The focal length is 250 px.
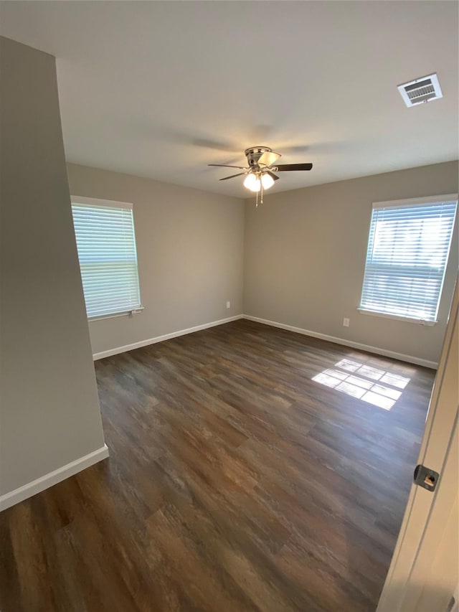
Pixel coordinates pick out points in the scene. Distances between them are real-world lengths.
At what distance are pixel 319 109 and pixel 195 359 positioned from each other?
2.93m

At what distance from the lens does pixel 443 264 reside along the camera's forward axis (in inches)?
117

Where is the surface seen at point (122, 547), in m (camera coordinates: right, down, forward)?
(-0.56, 1.26, 1.30)

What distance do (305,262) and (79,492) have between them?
3.99 meters

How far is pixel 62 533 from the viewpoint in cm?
137

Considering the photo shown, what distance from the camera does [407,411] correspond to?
2.38 meters

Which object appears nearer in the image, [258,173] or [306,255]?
[258,173]

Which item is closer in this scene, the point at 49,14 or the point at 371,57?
the point at 49,14

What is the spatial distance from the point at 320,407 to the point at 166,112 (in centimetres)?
283

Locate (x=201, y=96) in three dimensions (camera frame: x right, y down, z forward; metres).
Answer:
(-0.19, -1.37, 1.63)

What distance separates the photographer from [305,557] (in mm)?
1271

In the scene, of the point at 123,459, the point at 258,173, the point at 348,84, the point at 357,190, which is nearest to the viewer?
the point at 348,84

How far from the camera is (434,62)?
52.2 inches

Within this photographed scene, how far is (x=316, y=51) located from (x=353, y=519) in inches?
101

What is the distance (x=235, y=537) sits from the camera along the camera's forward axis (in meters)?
1.35

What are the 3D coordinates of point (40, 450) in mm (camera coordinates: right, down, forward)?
(-1203, 922, 1588)

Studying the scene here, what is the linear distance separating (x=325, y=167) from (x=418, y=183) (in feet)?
3.77

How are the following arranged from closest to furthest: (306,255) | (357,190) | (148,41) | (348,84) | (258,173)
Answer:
(148,41) → (348,84) → (258,173) → (357,190) → (306,255)

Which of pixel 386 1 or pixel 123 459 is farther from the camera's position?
pixel 123 459

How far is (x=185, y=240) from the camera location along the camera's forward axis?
413cm

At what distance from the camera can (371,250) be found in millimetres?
3506

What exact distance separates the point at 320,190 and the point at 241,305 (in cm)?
263

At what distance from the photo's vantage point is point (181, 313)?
14.3 ft
